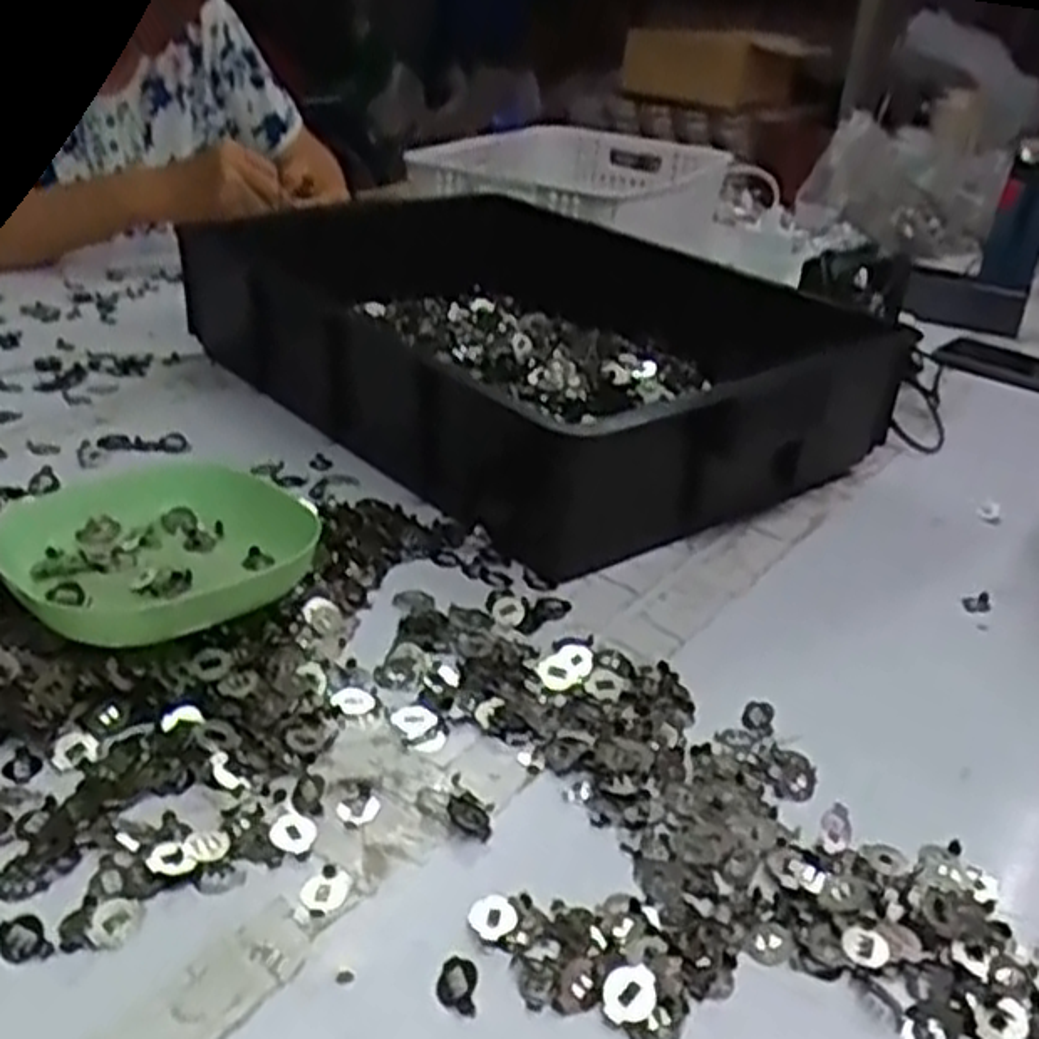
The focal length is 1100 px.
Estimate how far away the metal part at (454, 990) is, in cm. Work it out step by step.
Edge pixels: (456, 955), (456, 1013)
True size ~ 2.0 cm
Size in pixels = 1013 - 955 = 58 px
Distance from the camera = focal length * true size / size in pixels = 1100 * 2.0 / 58 = 37.9 cm
